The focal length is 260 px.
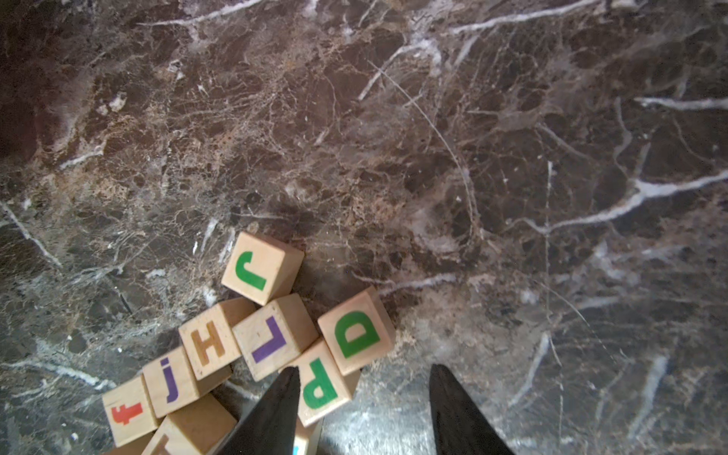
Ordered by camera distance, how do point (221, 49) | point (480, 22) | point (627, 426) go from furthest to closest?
point (221, 49) > point (480, 22) > point (627, 426)

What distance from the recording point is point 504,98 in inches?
6.05

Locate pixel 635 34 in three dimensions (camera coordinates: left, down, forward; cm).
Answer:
(-15.6, -10.6, 14.5)

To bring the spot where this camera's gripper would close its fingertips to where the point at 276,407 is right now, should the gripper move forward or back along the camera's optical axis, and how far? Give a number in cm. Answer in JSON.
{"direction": "back", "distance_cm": 2.3}

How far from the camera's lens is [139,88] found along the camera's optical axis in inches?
7.82

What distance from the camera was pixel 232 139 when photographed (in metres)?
0.18

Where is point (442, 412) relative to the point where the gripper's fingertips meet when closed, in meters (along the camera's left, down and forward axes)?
(-0.026, 0.003, -0.014)

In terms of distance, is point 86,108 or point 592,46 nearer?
point 592,46

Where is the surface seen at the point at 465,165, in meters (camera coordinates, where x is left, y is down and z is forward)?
(-0.063, -0.039, 0.154)

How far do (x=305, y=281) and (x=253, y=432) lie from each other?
0.10 meters

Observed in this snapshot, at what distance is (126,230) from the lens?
19.1cm

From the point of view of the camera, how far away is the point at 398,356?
15.2cm

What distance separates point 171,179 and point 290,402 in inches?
7.01

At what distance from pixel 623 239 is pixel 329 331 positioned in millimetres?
164

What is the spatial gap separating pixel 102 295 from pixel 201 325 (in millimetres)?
115

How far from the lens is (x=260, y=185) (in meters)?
0.17

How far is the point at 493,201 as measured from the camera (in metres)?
0.15

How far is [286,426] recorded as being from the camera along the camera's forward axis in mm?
82

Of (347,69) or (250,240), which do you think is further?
(347,69)

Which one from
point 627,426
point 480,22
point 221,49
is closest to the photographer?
point 627,426

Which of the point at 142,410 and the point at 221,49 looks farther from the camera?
the point at 221,49

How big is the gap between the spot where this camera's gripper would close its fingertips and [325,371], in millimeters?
40

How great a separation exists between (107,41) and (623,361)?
409mm

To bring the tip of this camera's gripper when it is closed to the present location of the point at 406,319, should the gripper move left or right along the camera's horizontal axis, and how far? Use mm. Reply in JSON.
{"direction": "right", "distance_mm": 27}

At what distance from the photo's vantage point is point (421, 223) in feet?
0.51

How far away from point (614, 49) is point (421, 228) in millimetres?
145

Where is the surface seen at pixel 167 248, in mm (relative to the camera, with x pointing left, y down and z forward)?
(139, 10, 184)
